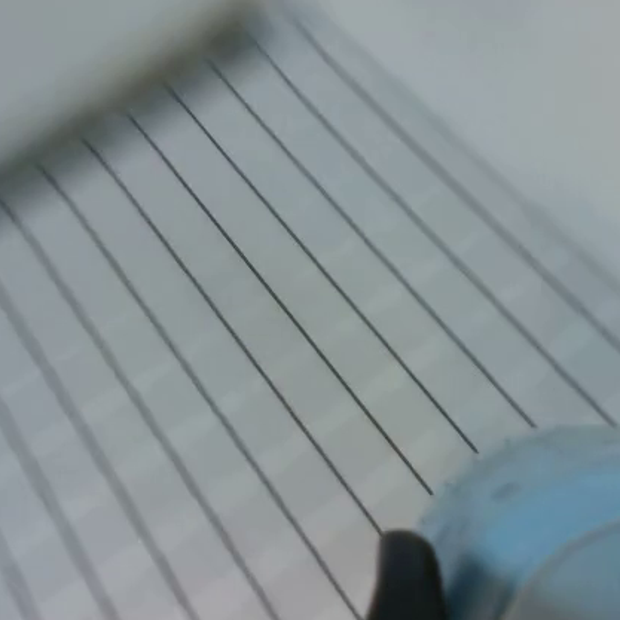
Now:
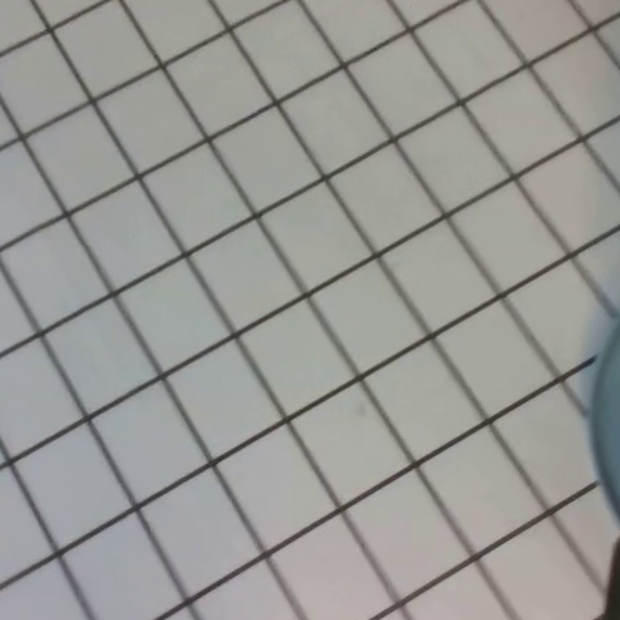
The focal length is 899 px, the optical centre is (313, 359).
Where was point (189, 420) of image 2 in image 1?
out of view
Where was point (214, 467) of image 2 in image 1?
out of view
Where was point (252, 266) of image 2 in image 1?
out of view
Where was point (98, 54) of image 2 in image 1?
[24, 531]
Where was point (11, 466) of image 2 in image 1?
out of view
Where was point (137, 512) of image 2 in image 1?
out of view
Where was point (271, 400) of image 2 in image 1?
out of view
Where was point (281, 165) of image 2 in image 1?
out of view
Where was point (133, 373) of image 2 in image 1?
out of view
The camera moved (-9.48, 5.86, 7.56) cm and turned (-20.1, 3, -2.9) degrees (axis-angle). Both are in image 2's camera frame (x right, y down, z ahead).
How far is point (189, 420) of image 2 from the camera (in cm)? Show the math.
In image 1: out of view, so can't triangulate
Estimated depth ≈ 42.2 cm
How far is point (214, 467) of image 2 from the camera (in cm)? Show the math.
In image 1: out of view, so can't triangulate
Estimated depth ≈ 41.6 cm
